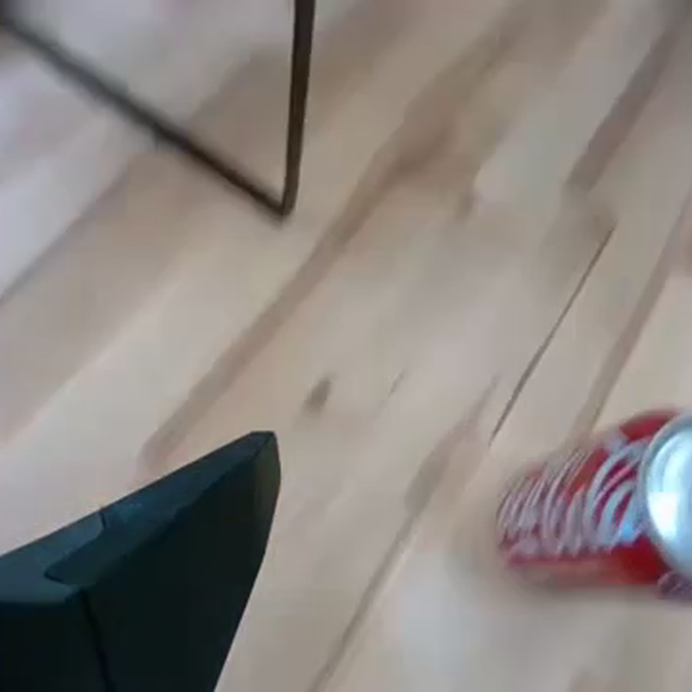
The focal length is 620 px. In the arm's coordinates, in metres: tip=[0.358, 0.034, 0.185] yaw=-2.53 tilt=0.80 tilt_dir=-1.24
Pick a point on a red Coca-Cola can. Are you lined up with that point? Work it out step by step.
Red Coca-Cola can: pixel (608, 516)
Spot straight below the gripper: (344, 563)
Gap right in the picture ≈ 0.071 m
Gap up in the picture ≈ 0.007 m
Picture right, in the arm's axes = (cos(yaw), sin(yaw)) = (cos(-2.53), sin(-2.53)) = (-0.819, -0.574)
Picture up, in the arm's axes = (-sin(yaw), cos(yaw)) = (0.574, -0.819)
Move = gap right · picture right + gap up · picture up = 0.071 · (-0.819, -0.574) + 0.007 · (0.574, -0.819) = (-0.054, -0.046) m
New position = tip + move = (0.358, 0.034) + (-0.054, -0.046) = (0.304, -0.012) m
Length of the move = √((-0.054)² + (-0.046)²) = 0.071 m
Lined up (within 0.02 m)? 0.071 ≥ 0.02, so no
